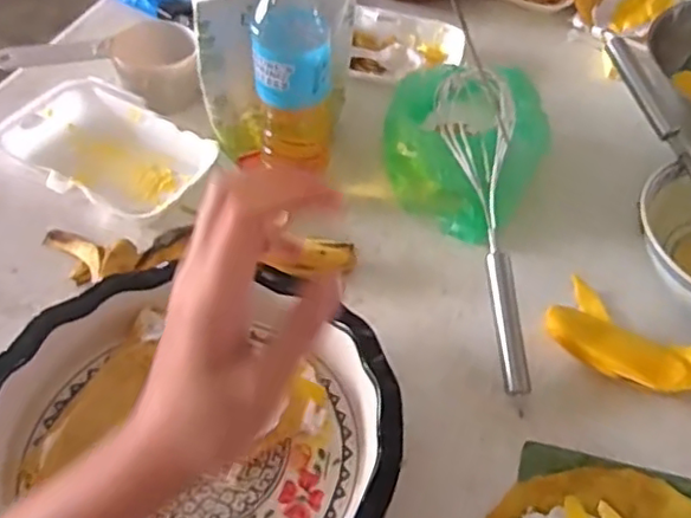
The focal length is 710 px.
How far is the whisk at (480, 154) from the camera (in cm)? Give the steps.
Endpoints: (500, 76), (520, 414)
Actual size ≈ 26.1 cm
Size in the image = √((520 - 500)² + (414 - 76)²) = 339 px
Depth = focal length · actual size / size in the image = 710 · 26.1 / 339 = 54.7 cm
